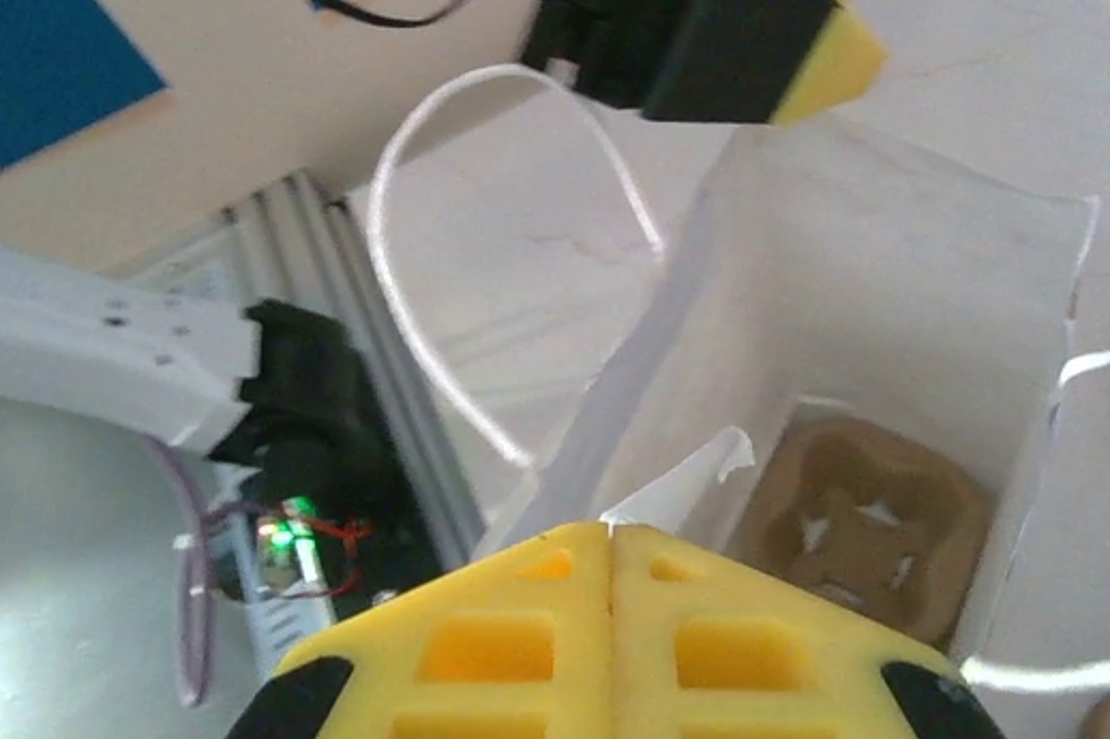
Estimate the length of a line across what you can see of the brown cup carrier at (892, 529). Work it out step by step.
Actual span ≈ 10.6 cm
Edges: (764, 473), (974, 566)
Span in the image = √((974 - 764)² + (566 - 473)²) = 230 px
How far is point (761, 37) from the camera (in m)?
0.22
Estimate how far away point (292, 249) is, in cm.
68.1
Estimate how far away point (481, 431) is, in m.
0.55
